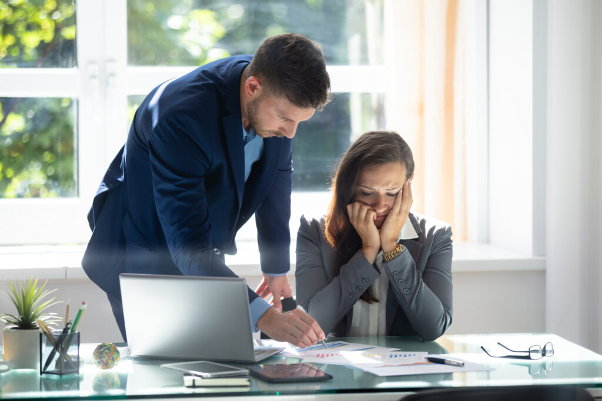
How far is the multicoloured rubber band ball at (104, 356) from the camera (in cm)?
435.2
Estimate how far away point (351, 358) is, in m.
4.454
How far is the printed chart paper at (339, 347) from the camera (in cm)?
452.5
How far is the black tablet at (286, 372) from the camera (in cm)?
423.7
